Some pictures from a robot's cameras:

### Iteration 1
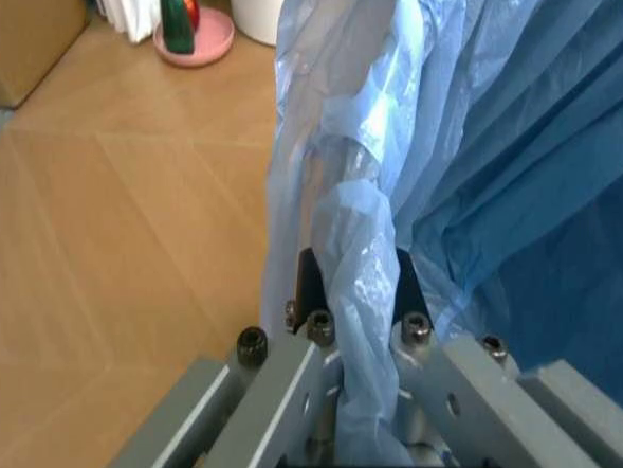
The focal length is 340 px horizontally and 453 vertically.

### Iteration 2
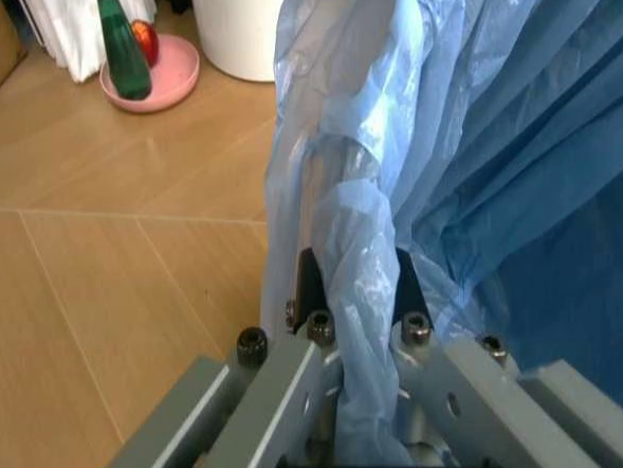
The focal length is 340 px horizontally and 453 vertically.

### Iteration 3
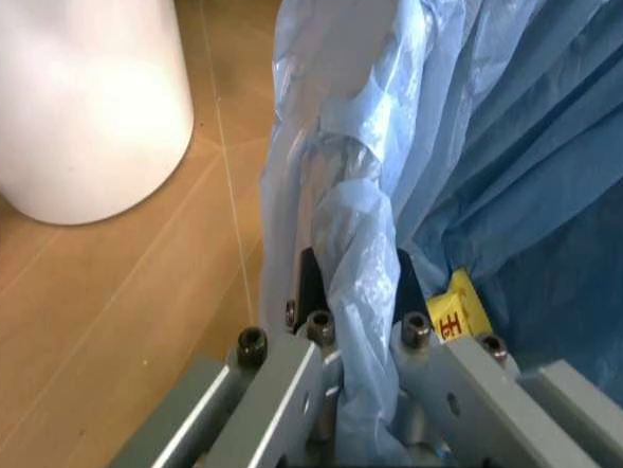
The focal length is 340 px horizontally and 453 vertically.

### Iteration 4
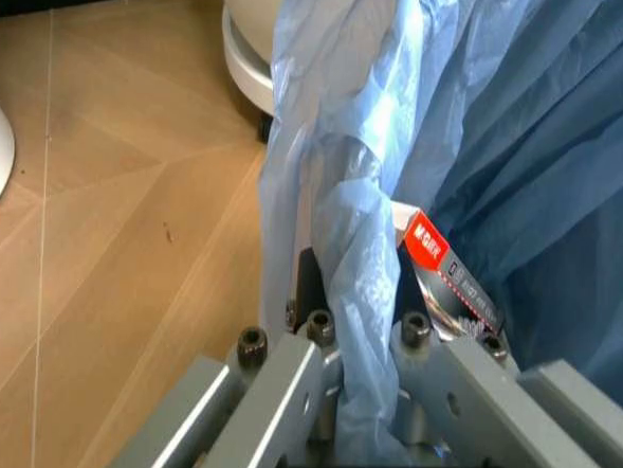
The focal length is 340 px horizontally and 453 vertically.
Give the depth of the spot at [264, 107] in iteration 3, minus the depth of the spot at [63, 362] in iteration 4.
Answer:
240 mm
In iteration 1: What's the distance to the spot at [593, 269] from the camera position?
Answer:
~219 mm
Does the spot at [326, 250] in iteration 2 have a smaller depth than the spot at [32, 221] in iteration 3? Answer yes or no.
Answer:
yes
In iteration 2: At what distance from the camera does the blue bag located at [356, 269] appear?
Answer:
~91 mm
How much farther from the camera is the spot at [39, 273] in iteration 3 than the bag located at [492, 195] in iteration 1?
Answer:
302 mm
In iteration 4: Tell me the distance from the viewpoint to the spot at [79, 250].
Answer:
~562 mm
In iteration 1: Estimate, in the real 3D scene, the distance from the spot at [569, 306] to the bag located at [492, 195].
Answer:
~80 mm
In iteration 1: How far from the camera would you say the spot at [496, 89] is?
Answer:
~188 mm
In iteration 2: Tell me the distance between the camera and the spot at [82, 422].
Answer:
~454 mm
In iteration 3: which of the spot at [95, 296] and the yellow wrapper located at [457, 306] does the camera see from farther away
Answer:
the spot at [95, 296]
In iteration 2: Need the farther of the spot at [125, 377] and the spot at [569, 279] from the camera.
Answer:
the spot at [125, 377]
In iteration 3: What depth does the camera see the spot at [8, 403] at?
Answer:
~459 mm
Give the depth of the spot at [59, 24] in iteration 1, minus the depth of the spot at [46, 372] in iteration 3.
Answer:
416 mm
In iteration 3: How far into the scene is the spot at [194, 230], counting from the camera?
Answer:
~588 mm
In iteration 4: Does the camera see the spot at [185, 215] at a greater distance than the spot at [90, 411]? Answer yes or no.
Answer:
yes
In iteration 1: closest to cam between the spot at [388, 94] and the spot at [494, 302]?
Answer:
the spot at [388, 94]
